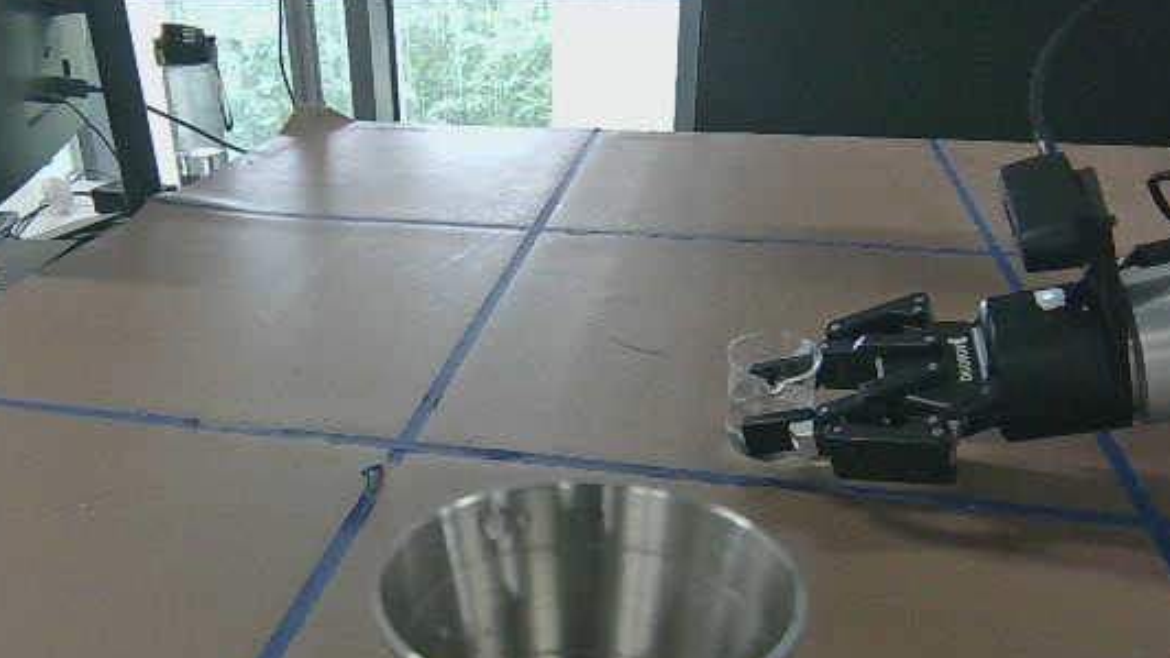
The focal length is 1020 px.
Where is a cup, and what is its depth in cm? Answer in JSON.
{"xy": [755, 395], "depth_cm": 56.5}
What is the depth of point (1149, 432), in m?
0.591
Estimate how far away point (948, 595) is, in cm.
46.9
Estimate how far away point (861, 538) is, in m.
0.508
